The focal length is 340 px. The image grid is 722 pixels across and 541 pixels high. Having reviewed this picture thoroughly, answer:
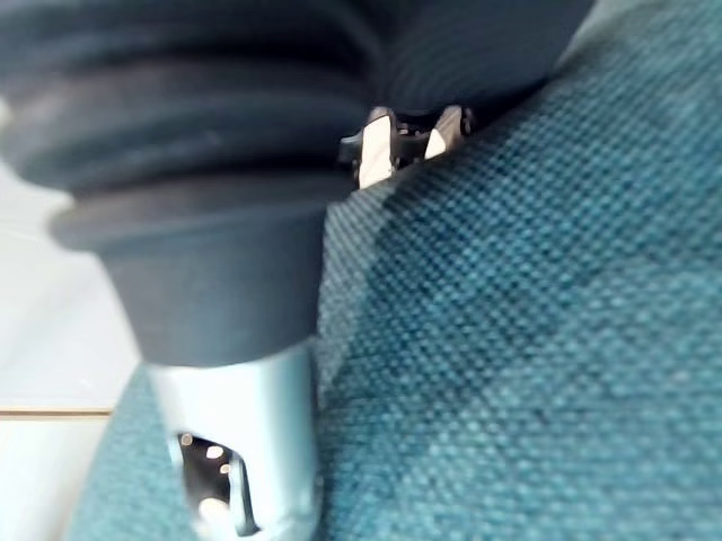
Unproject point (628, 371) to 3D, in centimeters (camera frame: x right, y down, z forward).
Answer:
(5.3, 1.7, 6.5)

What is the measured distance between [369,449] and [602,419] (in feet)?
0.16

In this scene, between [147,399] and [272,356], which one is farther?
[147,399]

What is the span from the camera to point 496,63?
0.256 feet

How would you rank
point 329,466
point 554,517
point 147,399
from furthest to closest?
1. point 147,399
2. point 329,466
3. point 554,517

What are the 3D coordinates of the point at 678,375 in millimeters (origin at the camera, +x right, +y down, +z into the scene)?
(59, 17, 61)

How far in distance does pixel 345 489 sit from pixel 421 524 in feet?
0.07

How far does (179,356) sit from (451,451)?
59 mm

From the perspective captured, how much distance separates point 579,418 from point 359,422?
1.86 inches

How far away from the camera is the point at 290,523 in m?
0.08

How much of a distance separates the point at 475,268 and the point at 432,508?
0.06 m

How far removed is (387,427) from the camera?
0.08 meters

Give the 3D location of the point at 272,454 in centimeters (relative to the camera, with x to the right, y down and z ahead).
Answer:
(-1.7, 3.7, 7.3)

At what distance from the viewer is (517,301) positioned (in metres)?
0.08

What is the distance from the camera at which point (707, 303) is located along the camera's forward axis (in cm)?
6.3

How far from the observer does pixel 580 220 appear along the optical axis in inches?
3.10

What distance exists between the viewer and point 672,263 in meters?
0.07

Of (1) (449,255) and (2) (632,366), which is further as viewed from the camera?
(1) (449,255)

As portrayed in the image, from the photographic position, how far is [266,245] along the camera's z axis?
0.06m

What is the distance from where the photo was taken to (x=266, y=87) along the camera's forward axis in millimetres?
50

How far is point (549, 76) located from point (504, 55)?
0.02 meters

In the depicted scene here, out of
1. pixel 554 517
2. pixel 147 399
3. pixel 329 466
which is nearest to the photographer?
pixel 554 517
